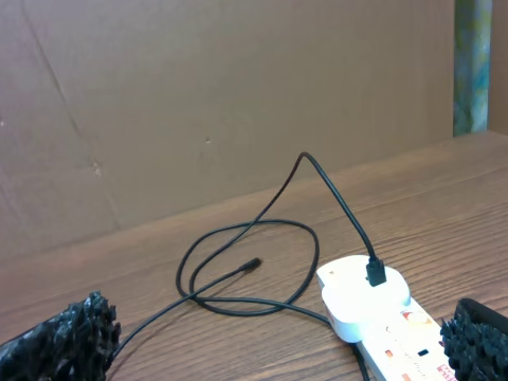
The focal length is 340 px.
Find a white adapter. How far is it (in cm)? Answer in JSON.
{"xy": [380, 321], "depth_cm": 26.8}
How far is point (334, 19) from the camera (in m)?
0.557
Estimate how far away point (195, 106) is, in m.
0.564
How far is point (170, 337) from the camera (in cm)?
35.1
